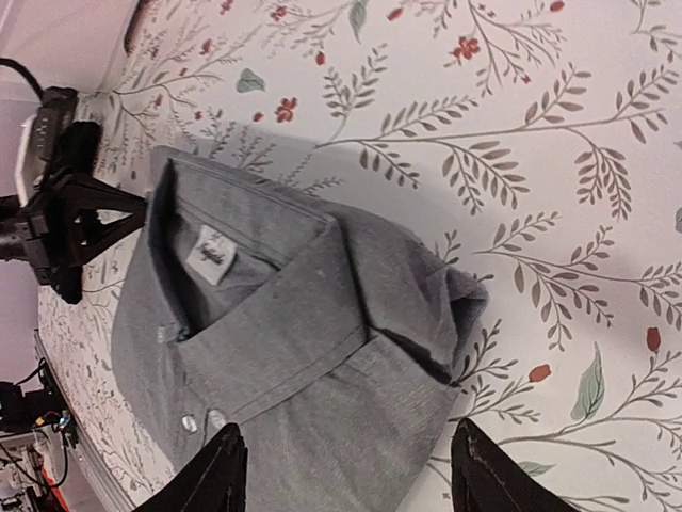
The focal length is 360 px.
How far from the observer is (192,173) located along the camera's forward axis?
0.629 ft

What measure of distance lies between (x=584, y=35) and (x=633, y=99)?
0.036 m

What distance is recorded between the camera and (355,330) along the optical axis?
0.139m

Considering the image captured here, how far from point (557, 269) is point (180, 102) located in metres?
0.291

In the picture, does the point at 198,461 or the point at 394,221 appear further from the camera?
the point at 394,221

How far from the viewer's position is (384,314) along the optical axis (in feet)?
0.437

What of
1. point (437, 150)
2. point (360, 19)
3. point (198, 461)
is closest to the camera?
point (198, 461)

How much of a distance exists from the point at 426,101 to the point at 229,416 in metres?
0.192

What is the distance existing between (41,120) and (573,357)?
34.2 centimetres

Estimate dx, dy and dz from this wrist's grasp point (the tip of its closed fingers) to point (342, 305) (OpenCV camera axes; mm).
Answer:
(-1, -32, 46)

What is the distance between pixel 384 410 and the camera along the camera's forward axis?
0.449 ft

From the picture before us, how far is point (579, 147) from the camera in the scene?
0.398 ft

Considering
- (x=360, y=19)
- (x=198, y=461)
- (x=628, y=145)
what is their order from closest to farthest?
(x=198, y=461) < (x=628, y=145) < (x=360, y=19)

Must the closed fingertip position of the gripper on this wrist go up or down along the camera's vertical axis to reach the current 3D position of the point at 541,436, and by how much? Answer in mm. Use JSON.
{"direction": "down", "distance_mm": 25}

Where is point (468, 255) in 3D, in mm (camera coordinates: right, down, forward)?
(53, 1, 147)

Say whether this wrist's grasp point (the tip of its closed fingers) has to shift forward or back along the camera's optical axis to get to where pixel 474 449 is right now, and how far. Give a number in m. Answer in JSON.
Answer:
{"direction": "back", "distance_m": 0.019}

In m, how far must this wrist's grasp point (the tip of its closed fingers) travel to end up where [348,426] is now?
0.055

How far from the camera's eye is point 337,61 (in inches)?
7.20

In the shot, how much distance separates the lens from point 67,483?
57.3cm

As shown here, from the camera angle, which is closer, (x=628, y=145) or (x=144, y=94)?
(x=628, y=145)

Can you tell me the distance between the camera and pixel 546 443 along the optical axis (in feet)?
0.407

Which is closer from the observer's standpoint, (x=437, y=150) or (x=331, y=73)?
(x=437, y=150)

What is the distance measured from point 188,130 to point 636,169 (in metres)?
0.285

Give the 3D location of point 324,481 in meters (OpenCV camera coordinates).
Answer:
(-0.009, 0.109, 0.151)

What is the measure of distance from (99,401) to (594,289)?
51.1 centimetres

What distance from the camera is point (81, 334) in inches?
15.49

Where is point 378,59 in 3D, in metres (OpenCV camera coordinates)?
(0.019, -0.101, 0.170)
